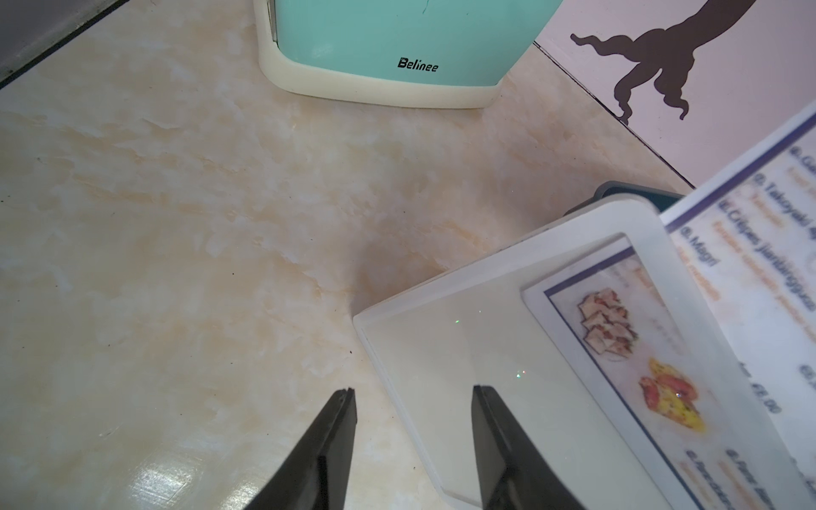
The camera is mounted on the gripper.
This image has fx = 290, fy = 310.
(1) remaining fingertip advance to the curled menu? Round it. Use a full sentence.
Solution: The fingertips would come level with the curled menu after a forward move of 0.02 meters.
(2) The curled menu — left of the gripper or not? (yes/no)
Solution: No
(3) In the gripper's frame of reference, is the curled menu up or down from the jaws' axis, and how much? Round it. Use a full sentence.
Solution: In the gripper frame, the vertical correction needed to align with the curled menu is 0.05 meters up.
